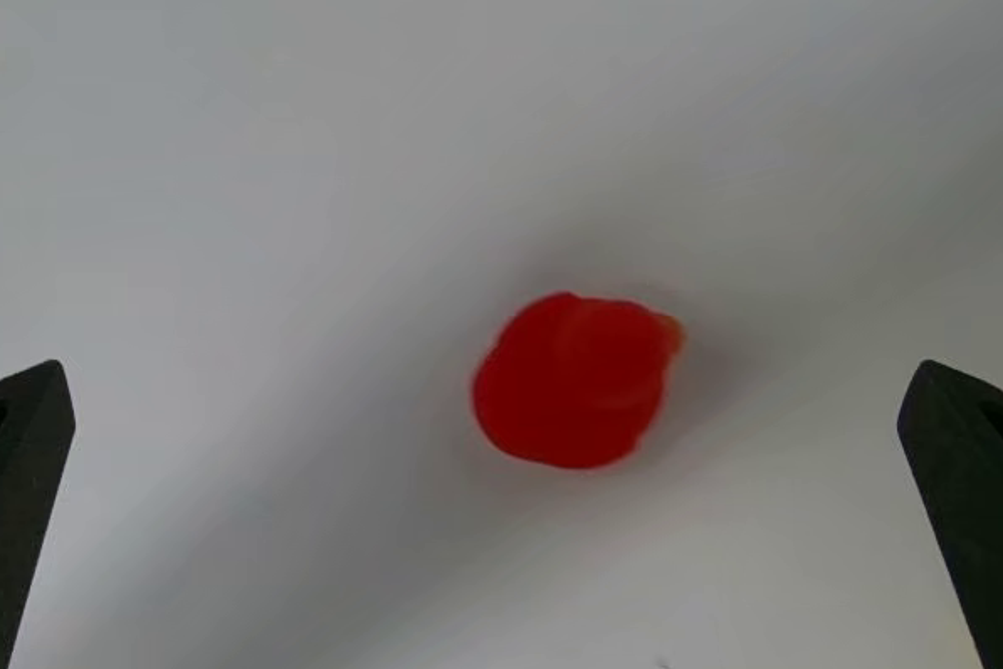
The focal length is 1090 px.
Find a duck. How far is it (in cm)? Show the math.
Position in the image: (573, 382)
Opposite edges: (490, 351), (660, 408)
Size in the image = sqrt((660 - 490)^2 + (408 - 351)^2) = 179 px
Actual size ≈ 5.0 cm
Depth = focal length * actual size / size in the image = 1090 * 5.0 / 179 = 30.4 cm
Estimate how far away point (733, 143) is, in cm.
32.9
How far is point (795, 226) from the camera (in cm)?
32.3
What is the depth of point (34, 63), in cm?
34.5
